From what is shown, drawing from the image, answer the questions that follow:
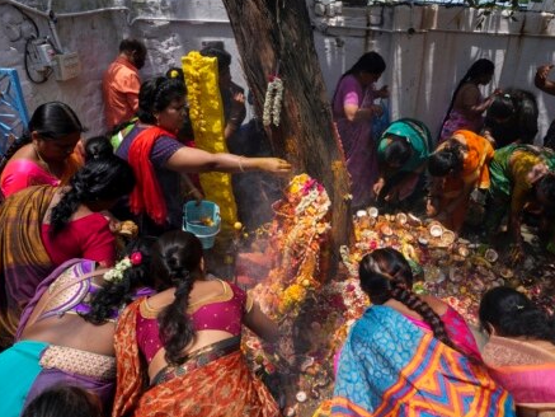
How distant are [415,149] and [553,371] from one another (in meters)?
2.95

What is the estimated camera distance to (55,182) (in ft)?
9.73

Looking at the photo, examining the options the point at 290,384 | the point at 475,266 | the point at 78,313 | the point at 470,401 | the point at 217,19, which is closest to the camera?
the point at 470,401

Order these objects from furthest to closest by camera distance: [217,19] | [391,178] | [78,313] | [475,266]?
[217,19]
[391,178]
[475,266]
[78,313]

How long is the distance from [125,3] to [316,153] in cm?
440

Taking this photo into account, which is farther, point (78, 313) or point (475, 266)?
point (475, 266)

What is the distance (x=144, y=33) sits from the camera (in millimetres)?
5921

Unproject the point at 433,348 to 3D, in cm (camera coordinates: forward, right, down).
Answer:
(183, 71, 64)

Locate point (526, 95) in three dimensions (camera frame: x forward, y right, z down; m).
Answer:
(4.59, 3.01, -1.36)

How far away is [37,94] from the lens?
439 cm

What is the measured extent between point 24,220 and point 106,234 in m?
0.42

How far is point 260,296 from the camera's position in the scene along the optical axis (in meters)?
3.17

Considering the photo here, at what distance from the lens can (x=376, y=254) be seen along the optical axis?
2.28 m

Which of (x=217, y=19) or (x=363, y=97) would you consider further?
(x=217, y=19)

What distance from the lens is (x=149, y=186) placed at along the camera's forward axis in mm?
2955

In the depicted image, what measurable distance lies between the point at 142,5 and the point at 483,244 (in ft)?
17.6

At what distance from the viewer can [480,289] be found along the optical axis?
12.2 ft

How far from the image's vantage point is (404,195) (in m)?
4.71

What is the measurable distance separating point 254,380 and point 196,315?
0.47m

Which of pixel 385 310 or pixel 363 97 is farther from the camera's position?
pixel 363 97

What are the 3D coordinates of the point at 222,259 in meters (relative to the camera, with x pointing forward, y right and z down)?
(3.89, -0.48, 0.46)

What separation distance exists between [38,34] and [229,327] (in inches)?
153

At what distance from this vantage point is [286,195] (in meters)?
3.05
